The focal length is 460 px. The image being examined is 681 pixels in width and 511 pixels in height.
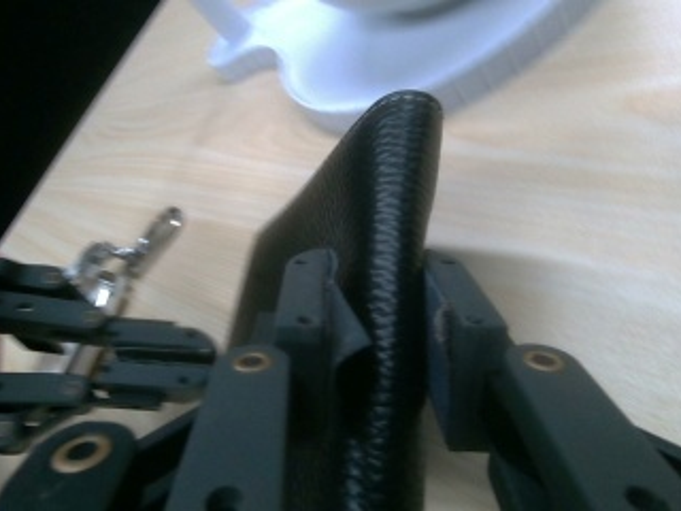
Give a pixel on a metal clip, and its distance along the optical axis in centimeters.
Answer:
(126, 256), 26.1 centimeters

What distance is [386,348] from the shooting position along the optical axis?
0.09 meters

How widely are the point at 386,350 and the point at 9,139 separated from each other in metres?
0.82

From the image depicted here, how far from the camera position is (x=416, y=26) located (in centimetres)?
19.7

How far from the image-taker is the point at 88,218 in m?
0.35

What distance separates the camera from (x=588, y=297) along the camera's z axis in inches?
4.79

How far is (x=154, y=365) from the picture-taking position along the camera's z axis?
16.3 cm

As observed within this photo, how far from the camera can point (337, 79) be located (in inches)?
8.40

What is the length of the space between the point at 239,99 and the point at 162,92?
129 millimetres

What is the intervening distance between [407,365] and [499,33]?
0.14 metres

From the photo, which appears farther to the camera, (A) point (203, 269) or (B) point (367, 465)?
(A) point (203, 269)

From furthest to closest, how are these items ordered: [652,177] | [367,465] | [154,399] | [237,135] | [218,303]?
[237,135], [218,303], [154,399], [652,177], [367,465]

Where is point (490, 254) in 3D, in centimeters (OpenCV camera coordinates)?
(4.6, 0.0, 14.3)

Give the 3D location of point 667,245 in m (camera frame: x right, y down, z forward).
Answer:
(0.081, -0.002, 0.117)

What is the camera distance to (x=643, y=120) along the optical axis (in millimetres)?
135

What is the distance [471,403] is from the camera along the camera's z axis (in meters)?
0.07

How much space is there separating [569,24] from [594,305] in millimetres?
105
